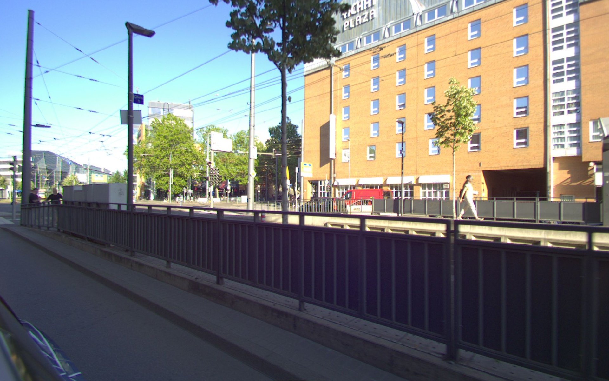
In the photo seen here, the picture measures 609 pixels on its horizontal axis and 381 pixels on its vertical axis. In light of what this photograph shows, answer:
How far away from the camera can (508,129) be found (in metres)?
29.3

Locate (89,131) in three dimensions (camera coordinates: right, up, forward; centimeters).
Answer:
(-1641, 436, 2473)

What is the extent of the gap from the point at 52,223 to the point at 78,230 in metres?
2.79

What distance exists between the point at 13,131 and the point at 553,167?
42.6 m

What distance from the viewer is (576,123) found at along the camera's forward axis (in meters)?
26.4

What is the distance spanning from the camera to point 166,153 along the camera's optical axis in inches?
2852

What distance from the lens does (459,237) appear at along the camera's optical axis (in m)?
10.8

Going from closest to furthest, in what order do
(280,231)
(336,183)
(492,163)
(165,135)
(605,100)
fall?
(280,231) → (605,100) → (492,163) → (336,183) → (165,135)

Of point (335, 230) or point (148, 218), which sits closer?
point (148, 218)

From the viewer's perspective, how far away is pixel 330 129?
42.5 m

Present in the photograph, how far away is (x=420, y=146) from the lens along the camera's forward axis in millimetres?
35035

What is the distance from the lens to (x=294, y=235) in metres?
11.4

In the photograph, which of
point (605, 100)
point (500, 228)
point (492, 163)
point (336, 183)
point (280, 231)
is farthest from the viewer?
point (336, 183)

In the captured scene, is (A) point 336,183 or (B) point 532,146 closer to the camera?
(B) point 532,146

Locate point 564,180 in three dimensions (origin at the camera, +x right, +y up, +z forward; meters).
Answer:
(22.67, 0.71, 27.11)

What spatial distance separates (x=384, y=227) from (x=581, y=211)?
684 cm

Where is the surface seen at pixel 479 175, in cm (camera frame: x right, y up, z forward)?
(1762, 133, 3100)

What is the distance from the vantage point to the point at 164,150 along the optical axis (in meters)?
75.7

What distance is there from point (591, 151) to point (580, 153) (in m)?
0.66

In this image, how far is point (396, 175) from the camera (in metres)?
37.1

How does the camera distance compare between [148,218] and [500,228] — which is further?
[500,228]

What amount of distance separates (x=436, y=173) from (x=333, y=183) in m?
13.8

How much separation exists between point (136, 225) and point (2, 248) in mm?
6070
